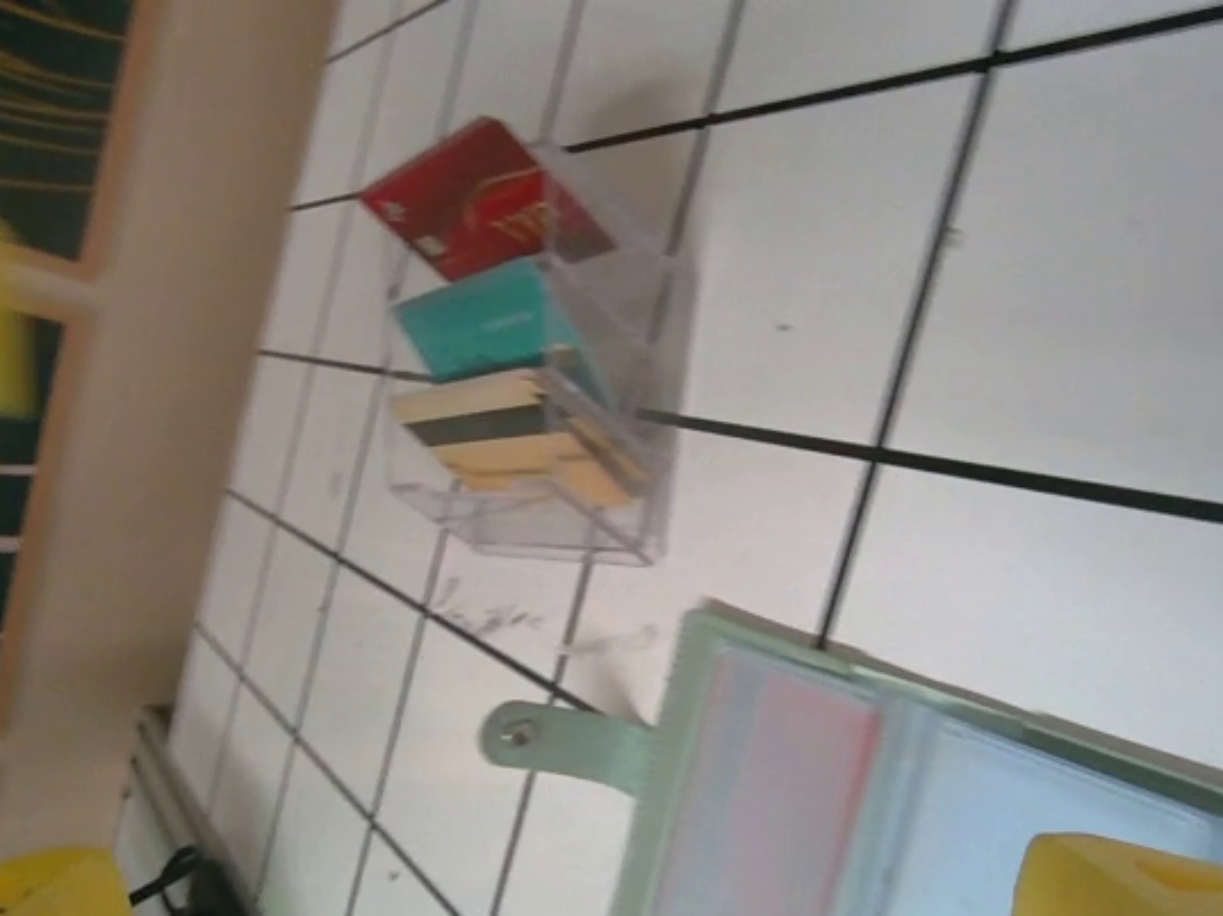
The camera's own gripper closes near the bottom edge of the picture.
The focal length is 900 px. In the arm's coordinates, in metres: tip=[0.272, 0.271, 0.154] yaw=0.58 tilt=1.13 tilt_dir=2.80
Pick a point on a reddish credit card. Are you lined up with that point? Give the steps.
Reddish credit card: pixel (766, 844)
Going straight down, the gripper lands at: (1127, 872)
Error right in the picture ~ -0.083 m
Error up in the picture ~ 0.008 m
Picture right, in the arm's axes = (cos(yaw), sin(yaw)) = (cos(0.58), sin(0.58)) = (0.836, 0.548)
Picture up, in the arm's axes = (-sin(yaw), cos(yaw)) = (-0.548, 0.836)
Move = error right * picture right + error up * picture up = -0.083 * (0.836, 0.548) + 0.008 * (-0.548, 0.836) = (-0.074, -0.039) m
Goal = tip + move = (0.272, 0.271) + (-0.074, -0.039) = (0.198, 0.232) m
Distance to move = sqrt((-0.074)**2 + (-0.039)**2) = 0.084 m
Lined up (within 0.02 m)? 0.084 >= 0.02, so no
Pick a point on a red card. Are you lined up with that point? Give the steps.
Red card: pixel (481, 201)
Going straight down, the gripper lands at: (1127, 872)
Error right in the picture ~ -0.117 m
Error up in the picture ~ 0.203 m
Picture right, in the arm's axes = (cos(yaw), sin(yaw)) = (cos(0.58), sin(0.58)) = (0.836, 0.548)
Picture up, in the arm's axes = (-sin(yaw), cos(yaw)) = (-0.548, 0.836)
Move = error right * picture right + error up * picture up = -0.117 * (0.836, 0.548) + 0.203 * (-0.548, 0.836) = (-0.209, 0.106) m
Goal = tip + move = (0.272, 0.271) + (-0.209, 0.106) = (0.063, 0.377) m
Distance to move = sqrt((-0.209)**2 + 0.106**2) = 0.234 m
Lined up (within 0.02 m)? 0.234 >= 0.02, so no
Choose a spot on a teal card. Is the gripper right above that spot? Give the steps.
Teal card: pixel (493, 320)
Going straight down, the gripper lands at: (1127, 872)
Error right in the picture ~ -0.123 m
Error up in the picture ~ 0.166 m
Picture right, in the arm's axes = (cos(yaw), sin(yaw)) = (cos(0.58), sin(0.58)) = (0.836, 0.548)
Picture up, in the arm's axes = (-sin(yaw), cos(yaw)) = (-0.548, 0.836)
Move = error right * picture right + error up * picture up = -0.123 * (0.836, 0.548) + 0.166 * (-0.548, 0.836) = (-0.194, 0.071) m
Goal = tip + move = (0.272, 0.271) + (-0.194, 0.071) = (0.078, 0.342) m
Distance to move = sqrt((-0.194)**2 + 0.071**2) = 0.207 m
Lined up (within 0.02 m)? 0.207 >= 0.02, so no
